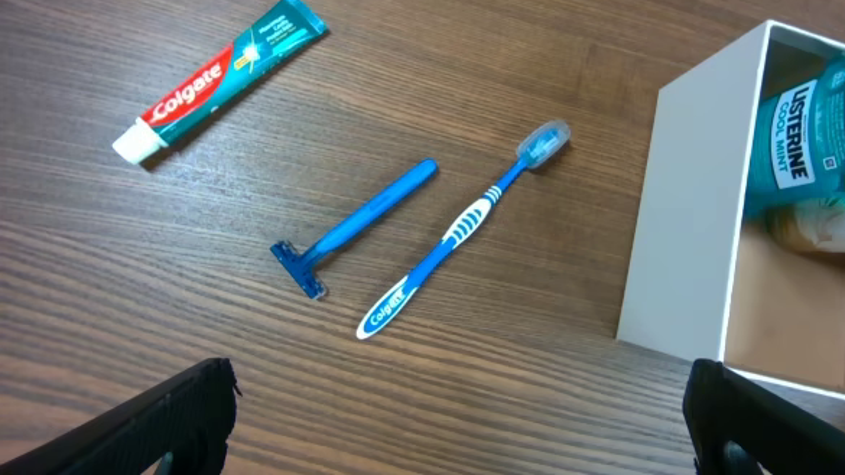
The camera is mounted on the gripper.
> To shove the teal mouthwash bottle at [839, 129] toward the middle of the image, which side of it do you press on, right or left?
Right.
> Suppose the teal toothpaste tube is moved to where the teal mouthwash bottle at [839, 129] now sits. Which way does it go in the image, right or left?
Right.
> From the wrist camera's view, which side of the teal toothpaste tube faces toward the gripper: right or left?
Right.
